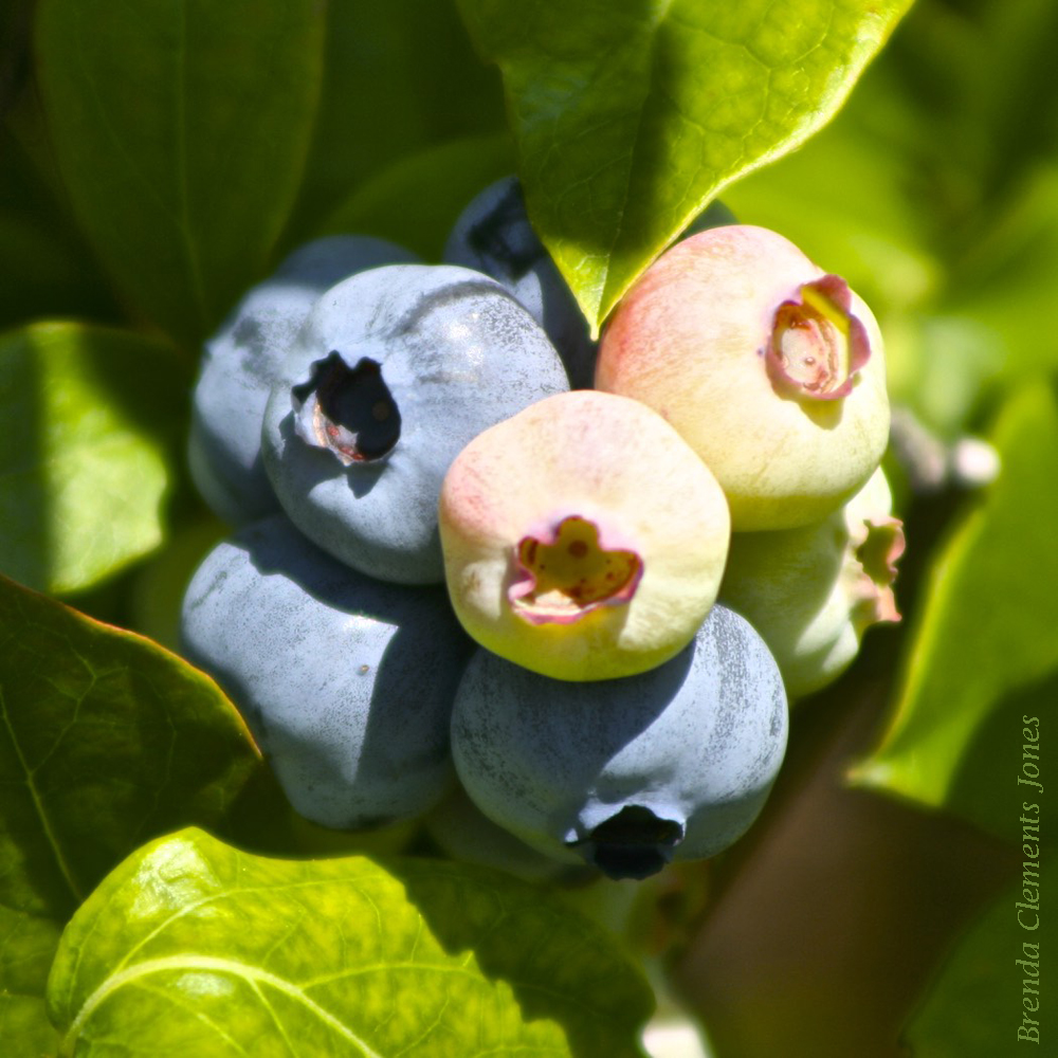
- the ripe blue blueberry at (626, 751) longest visible dimension (m): 0.015
